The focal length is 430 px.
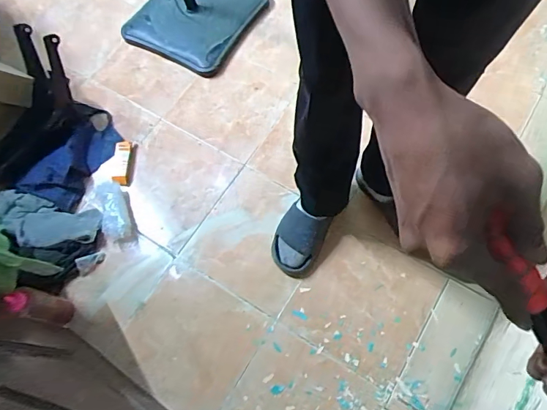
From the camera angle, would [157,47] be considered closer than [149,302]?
No

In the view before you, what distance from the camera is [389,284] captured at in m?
1.00

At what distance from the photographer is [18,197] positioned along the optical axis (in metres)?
1.12

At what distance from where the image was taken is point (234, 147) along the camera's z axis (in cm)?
117.7

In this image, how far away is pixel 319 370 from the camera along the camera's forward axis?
3.091ft

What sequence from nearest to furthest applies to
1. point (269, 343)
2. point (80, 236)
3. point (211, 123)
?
1. point (269, 343)
2. point (80, 236)
3. point (211, 123)

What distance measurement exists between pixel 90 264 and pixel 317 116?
0.71 metres

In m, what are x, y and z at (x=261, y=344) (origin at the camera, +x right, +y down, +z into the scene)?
(-0.027, 0.317, 0.980)

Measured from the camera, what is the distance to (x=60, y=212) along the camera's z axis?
1120 millimetres

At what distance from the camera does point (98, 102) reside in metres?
1.29

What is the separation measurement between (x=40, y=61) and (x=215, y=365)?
89.3 centimetres

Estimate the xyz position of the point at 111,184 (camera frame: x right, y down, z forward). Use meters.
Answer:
(-0.413, -0.054, 1.133)

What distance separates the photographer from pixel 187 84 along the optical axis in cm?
129.1

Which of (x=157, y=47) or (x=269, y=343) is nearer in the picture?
(x=269, y=343)

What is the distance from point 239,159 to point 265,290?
36.0 centimetres

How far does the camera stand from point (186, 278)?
105.6 centimetres

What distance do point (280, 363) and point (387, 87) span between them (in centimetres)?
84.2

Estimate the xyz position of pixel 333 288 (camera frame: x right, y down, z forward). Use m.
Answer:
(0.144, 0.198, 1.016)

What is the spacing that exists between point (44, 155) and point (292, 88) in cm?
69.4

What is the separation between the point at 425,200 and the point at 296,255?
2.607 feet

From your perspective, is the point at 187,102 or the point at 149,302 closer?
the point at 149,302

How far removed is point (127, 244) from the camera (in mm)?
1098

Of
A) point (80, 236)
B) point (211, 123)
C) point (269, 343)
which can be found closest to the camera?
point (269, 343)
